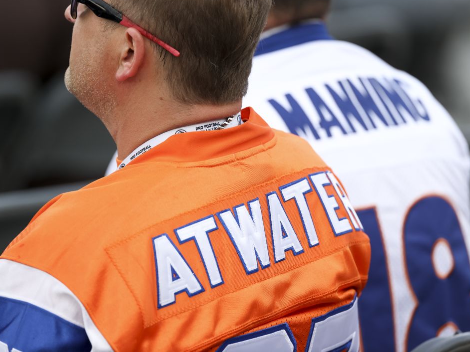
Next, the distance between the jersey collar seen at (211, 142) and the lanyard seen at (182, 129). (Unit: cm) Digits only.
4
